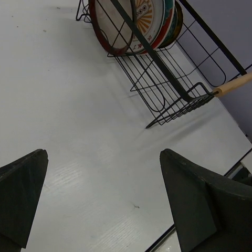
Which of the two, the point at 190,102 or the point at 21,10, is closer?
the point at 190,102

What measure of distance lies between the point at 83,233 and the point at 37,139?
0.180 metres

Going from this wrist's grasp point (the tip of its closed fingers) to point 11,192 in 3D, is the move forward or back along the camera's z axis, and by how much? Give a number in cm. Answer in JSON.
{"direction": "back", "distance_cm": 5.5}

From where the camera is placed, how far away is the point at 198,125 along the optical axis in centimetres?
62.6

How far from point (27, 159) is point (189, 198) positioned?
0.294ft

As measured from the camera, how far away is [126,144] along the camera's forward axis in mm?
459

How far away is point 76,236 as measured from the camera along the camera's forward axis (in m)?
0.324

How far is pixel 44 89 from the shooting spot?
1.378 ft

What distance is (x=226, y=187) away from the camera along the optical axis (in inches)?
3.09

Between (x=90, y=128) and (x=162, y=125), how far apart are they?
0.675 feet

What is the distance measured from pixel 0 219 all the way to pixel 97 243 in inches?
11.62

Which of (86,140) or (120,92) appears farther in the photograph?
(120,92)

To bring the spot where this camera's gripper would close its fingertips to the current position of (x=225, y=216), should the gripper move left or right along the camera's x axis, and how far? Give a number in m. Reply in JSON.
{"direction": "right", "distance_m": 0.049}

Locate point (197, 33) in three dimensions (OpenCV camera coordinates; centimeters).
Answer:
(27.5, -35.4, 81.1)

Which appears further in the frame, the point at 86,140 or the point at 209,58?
the point at 209,58

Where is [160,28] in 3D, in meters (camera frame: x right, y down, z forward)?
(0.084, -0.239, 0.515)

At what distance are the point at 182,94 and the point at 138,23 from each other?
271mm

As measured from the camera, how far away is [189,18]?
81.0cm

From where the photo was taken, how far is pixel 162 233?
0.403m

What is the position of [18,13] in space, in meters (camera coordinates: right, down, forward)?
(-0.262, -0.274, 0.481)

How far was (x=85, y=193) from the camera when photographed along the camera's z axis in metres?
0.363

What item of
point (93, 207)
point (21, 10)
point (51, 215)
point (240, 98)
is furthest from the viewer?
point (240, 98)

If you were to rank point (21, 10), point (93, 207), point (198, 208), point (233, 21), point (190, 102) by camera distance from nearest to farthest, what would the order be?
point (198, 208)
point (93, 207)
point (190, 102)
point (21, 10)
point (233, 21)

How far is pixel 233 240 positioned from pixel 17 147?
0.351m

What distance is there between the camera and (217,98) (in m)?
0.757

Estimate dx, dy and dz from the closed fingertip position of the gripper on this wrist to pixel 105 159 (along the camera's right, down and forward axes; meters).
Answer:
(-0.026, 0.049, 0.267)

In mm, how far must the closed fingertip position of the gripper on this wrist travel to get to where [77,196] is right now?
241
